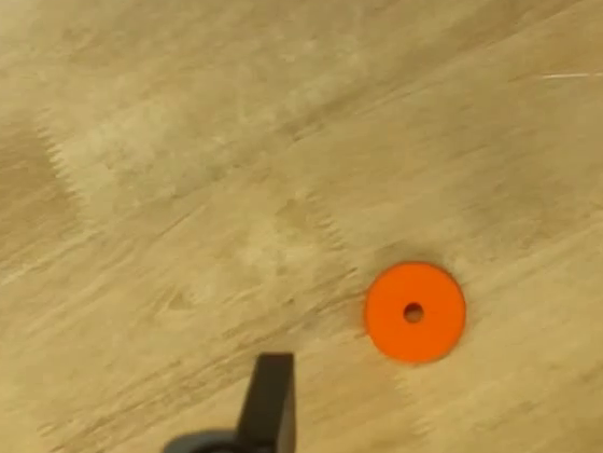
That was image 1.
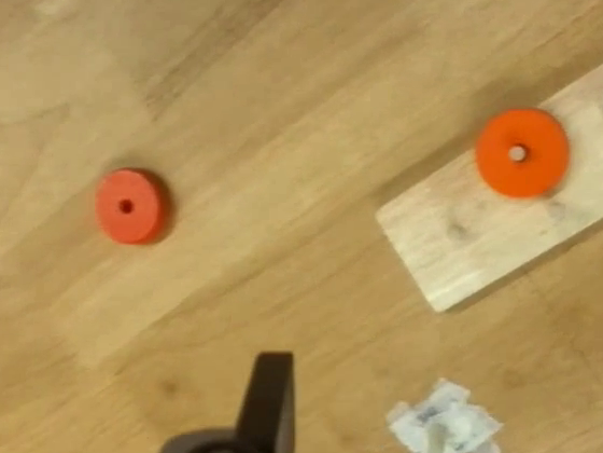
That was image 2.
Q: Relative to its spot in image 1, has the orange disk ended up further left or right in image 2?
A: Right
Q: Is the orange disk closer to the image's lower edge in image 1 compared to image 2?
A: Yes
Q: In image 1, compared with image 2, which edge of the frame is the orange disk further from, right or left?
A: Right
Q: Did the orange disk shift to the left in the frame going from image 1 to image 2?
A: No
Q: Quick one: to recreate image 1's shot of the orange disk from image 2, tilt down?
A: No
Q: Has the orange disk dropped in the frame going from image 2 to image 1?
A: Yes
